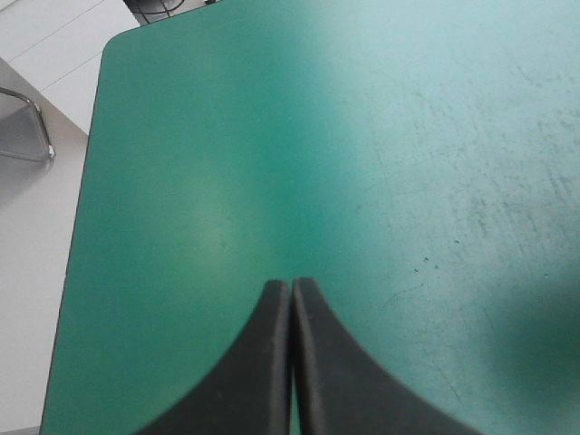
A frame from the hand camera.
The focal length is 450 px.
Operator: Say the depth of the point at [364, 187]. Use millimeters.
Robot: 419 millimeters, roughly.
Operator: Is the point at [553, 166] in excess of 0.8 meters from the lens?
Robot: no
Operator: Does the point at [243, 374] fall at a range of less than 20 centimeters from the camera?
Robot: yes
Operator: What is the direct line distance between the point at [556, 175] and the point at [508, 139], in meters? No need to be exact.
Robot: Just about 0.05 meters.
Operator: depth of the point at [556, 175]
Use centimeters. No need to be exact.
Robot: About 38 centimeters from the camera.
